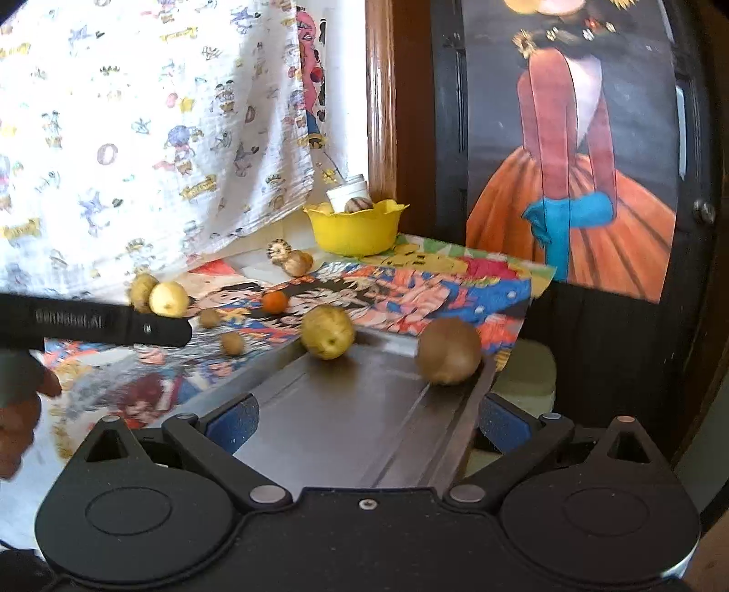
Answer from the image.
Operator: For the green pear @ (327, 338), is its width over 7.9 cm? Yes or no?
Robot: No
Operator: Based on this photo, what's the distance between the brown kiwi @ (449, 350) and the metal tray @ (364, 418)?
Robot: 8.4 cm
